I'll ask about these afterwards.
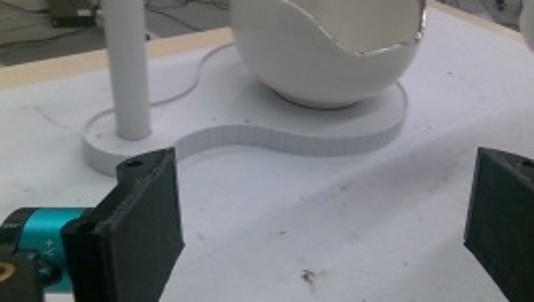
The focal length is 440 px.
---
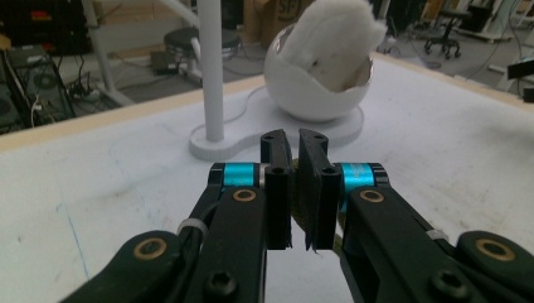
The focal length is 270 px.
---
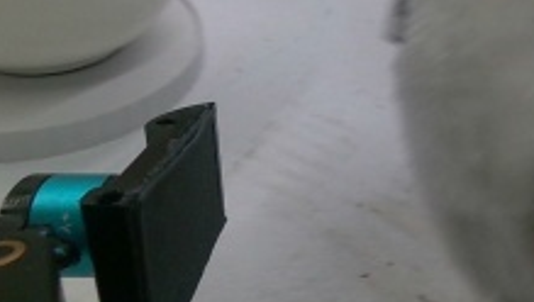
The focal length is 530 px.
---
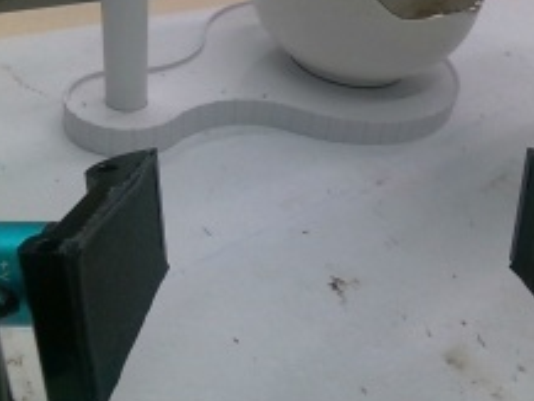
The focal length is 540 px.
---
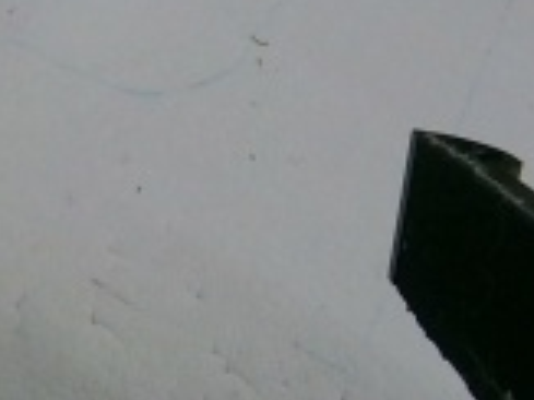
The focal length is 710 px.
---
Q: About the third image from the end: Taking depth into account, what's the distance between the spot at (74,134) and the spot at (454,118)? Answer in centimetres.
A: 16.7
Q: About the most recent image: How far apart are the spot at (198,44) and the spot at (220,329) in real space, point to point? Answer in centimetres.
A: 10.7
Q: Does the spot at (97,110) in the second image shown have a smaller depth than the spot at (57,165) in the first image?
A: No.
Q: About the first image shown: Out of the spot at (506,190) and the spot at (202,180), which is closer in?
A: spot at (506,190)
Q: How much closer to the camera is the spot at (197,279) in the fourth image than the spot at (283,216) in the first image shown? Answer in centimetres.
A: 3.6
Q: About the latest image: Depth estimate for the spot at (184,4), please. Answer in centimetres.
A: 25.1
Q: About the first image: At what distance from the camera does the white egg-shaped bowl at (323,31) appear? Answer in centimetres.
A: 25.5
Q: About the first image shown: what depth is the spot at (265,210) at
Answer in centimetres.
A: 24.3
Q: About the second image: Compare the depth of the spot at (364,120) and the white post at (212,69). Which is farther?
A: spot at (364,120)
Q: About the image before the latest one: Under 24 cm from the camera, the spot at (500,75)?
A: No.
